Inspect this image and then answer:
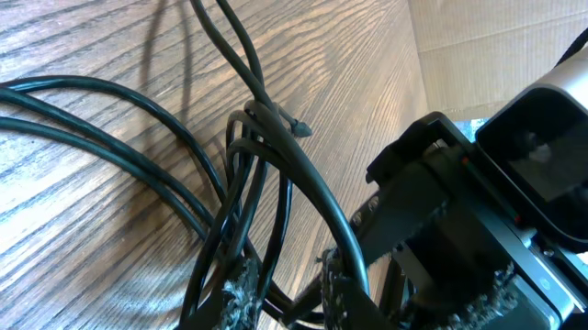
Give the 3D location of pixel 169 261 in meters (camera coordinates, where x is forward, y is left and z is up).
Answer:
(0.149, 0.063, -0.048)

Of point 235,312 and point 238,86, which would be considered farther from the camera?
point 238,86

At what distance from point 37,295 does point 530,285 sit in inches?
6.77

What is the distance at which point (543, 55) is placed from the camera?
668 millimetres

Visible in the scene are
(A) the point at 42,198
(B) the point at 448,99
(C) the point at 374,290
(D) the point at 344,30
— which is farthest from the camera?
(B) the point at 448,99

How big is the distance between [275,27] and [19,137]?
7.36 inches

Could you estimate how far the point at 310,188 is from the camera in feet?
0.273

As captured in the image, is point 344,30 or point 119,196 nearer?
point 119,196

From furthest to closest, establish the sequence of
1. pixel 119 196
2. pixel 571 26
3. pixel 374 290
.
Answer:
pixel 571 26 > pixel 374 290 > pixel 119 196

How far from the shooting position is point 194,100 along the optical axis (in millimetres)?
168

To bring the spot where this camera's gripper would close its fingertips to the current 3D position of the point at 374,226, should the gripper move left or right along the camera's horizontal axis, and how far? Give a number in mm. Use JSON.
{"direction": "right", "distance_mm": 31}

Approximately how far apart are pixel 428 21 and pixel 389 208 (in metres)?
0.759

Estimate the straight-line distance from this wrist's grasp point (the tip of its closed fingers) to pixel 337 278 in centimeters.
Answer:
2.2

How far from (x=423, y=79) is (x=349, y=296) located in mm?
831

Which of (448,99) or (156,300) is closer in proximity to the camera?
(156,300)

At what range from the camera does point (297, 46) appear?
10.47 inches

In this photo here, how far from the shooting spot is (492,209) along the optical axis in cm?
11.1

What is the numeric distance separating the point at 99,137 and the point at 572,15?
879 mm

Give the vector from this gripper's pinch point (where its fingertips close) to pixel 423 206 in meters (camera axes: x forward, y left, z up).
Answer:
(0.016, -0.049, 0.018)

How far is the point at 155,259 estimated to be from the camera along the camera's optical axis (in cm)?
14.3

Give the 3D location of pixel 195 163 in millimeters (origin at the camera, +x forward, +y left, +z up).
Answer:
(166, 55, 1)

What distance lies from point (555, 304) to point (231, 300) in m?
0.106

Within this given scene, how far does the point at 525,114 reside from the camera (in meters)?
0.090

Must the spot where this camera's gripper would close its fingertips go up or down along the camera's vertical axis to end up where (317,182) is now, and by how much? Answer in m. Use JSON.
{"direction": "up", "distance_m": 0.029}

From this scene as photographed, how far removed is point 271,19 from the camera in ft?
0.775

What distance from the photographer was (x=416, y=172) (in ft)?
0.377

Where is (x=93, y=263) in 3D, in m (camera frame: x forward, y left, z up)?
(0.120, 0.082, -0.040)
